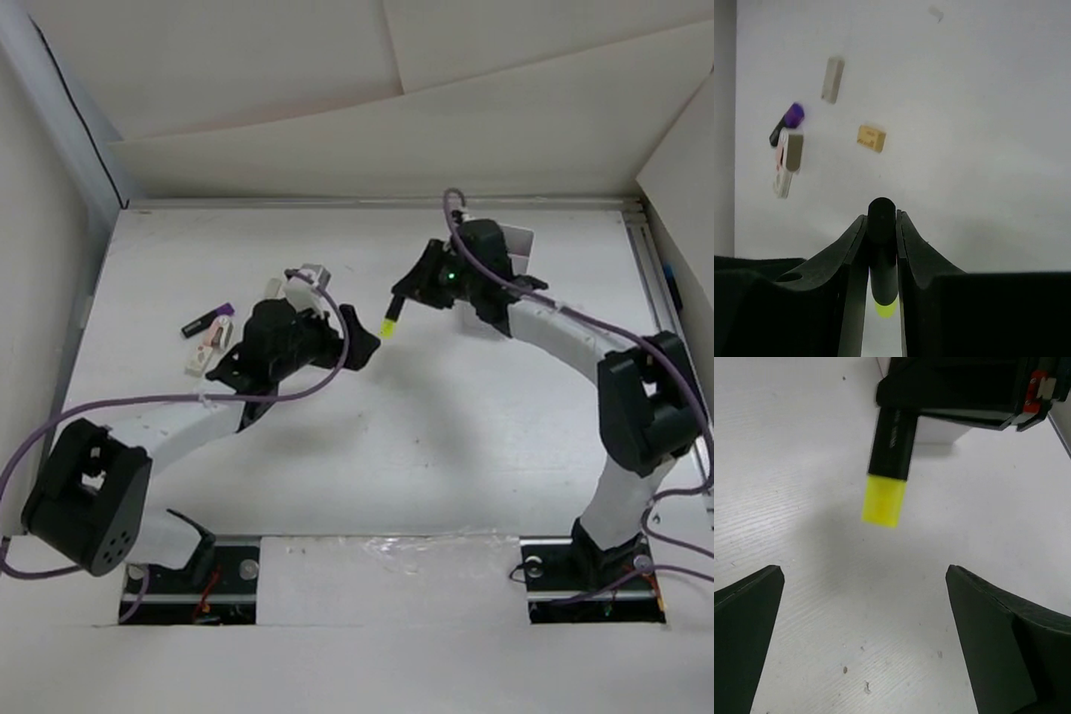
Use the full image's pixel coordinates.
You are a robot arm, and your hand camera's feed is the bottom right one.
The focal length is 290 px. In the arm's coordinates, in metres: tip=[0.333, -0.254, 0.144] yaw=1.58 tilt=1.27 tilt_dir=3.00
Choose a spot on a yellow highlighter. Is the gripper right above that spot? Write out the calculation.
Yellow highlighter: at (888, 469)
Where the gripper would land: (803, 603)
Error right in the image ≈ 0.018 m
Error up in the image ≈ 0.067 m
Image right, in the arm's axes = (cos(yaw), sin(yaw)) = (cos(1.58), sin(1.58)) = (-0.009, 1.000)
Image up, in the arm's axes = (-sin(yaw), cos(yaw)) = (-1.000, -0.009)
Move = error right · image right + error up · image up = 0.018 · (-0.009, 1.000) + 0.067 · (-1.000, -0.009) = (-0.067, 0.017) m
New position = tip + move = (0.333, -0.254) + (-0.067, 0.017) = (0.266, -0.237) m
Distance to move = √((-0.067)² + 0.017²) = 0.069 m
Lined up (within 0.02 m)? 0.069 ≥ 0.02, so no
